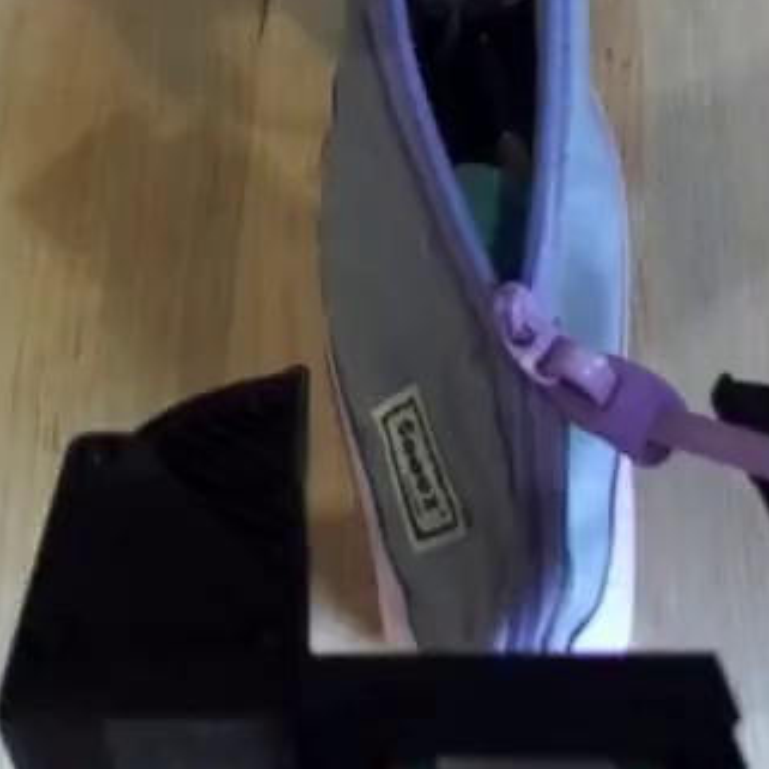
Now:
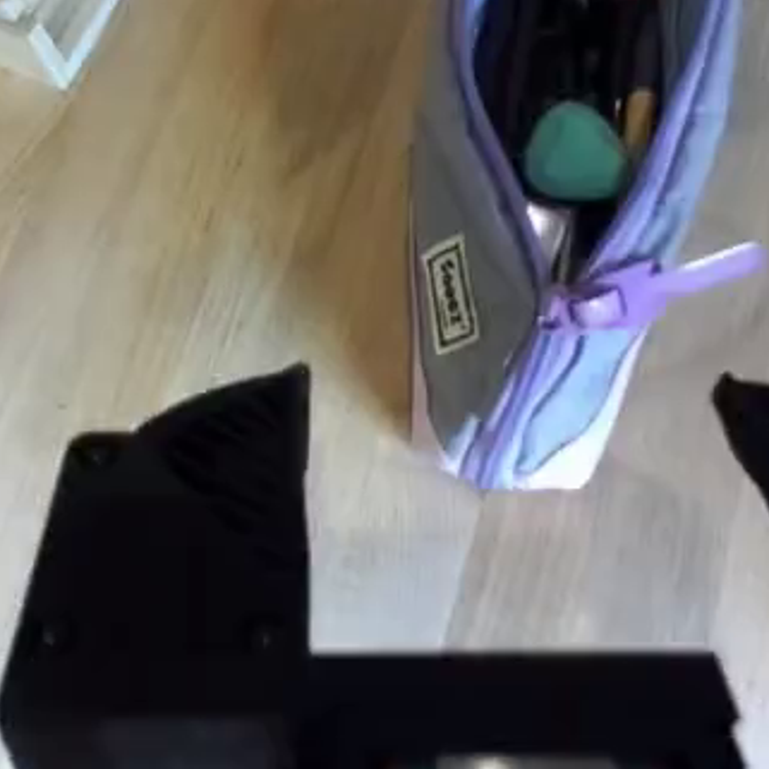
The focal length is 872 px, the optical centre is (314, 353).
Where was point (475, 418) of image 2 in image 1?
hidden
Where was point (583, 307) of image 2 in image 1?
moved
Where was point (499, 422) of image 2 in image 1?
hidden
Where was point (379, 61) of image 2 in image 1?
[228, 175]
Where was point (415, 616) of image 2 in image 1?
out of view
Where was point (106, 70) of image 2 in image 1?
out of view
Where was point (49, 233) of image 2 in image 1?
out of view
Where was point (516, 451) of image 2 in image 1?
hidden
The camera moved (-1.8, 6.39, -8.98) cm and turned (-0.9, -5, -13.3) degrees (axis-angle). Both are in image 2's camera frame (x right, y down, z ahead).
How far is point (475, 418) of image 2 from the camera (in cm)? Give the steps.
Match in image 1: hidden, so can't triangulate
Depth ≈ 30.7 cm
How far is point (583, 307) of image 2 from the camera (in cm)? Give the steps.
Match in image 1: it moved, so can't triangulate
Depth ≈ 26.8 cm
